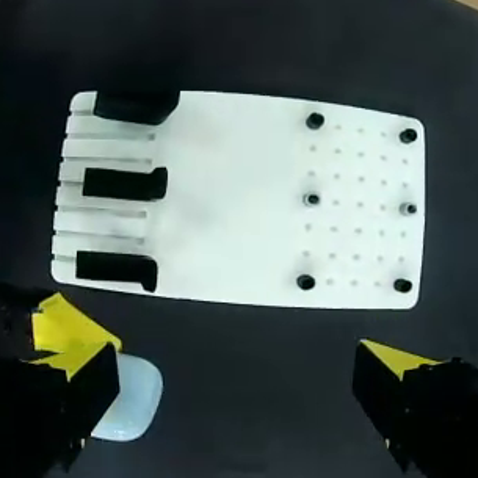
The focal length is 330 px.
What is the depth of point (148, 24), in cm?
24.5
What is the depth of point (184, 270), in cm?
23.8
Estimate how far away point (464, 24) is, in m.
0.253
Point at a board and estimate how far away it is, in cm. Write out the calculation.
Position in the image: (235, 202)
Edges: (233, 302), (249, 94)
Span in the image = √((249 - 233)² + (302 - 94)²) = 209 px
Real span ≈ 15.7 cm
Depth = focal length · real span / span in the image = 330 · 15.7 / 209 = 24.8 cm
